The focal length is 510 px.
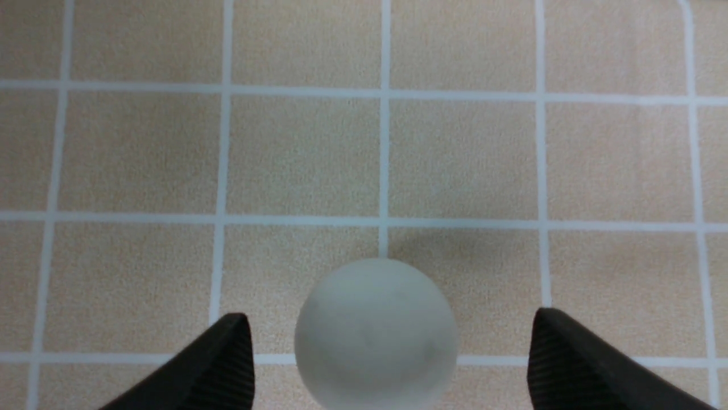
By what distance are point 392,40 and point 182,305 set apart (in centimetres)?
10.0

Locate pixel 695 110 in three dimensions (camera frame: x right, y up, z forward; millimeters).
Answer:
(99, 32, 161)

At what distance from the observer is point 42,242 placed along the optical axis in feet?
0.476

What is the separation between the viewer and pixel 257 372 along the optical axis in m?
0.143

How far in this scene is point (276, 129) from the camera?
15.3 centimetres

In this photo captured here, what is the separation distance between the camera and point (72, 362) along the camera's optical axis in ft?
0.463

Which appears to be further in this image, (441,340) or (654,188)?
(654,188)

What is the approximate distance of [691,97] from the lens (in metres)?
0.162

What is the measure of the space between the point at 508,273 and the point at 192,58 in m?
0.113

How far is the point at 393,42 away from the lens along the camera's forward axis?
0.159 metres

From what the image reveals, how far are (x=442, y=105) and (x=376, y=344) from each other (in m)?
0.079

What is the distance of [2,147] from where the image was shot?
14.8 cm

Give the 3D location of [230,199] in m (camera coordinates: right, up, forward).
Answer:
(-0.042, 0.004, 0.150)

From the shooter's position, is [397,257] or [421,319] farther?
[397,257]

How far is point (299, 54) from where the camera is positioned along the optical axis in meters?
0.157

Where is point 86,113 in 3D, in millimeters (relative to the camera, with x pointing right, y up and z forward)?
(-84, 29, 151)

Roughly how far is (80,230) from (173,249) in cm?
2.6

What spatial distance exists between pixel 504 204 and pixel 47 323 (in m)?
0.133

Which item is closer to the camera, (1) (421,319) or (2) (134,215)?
(1) (421,319)

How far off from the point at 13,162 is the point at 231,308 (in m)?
0.076

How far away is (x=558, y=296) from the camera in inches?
5.92
